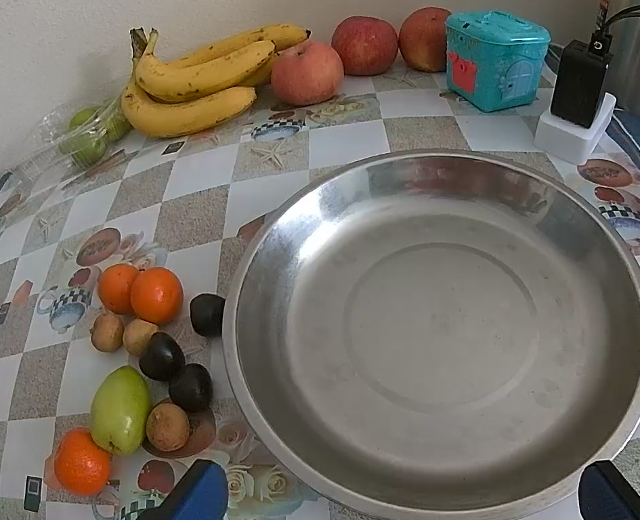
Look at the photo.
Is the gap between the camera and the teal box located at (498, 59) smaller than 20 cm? No
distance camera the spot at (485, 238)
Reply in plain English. Roughly 25.5 cm.
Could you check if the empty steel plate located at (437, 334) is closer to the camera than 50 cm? Yes
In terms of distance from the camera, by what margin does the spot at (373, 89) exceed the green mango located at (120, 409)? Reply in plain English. The gap is 21.5 cm.
